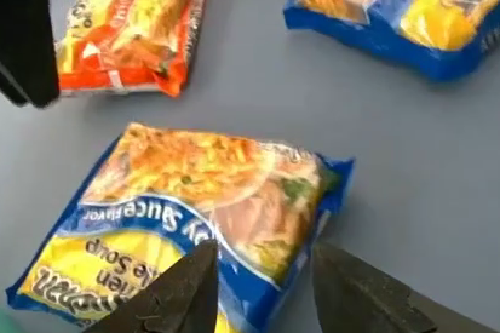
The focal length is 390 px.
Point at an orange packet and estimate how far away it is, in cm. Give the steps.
Position in the image: (130, 27)
Edge pixels: (67, 28), (199, 31)
Apparent size = √((199 − 67)² + (31 − 28)²) = 132 px
Physical size ≈ 9.7 cm
Distance from the camera = focal length × physical size ÷ apparent size = 390 × 9.7 ÷ 132 = 28.7 cm
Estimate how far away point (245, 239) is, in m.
0.144
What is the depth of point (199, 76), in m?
0.255
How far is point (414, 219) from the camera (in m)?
0.154
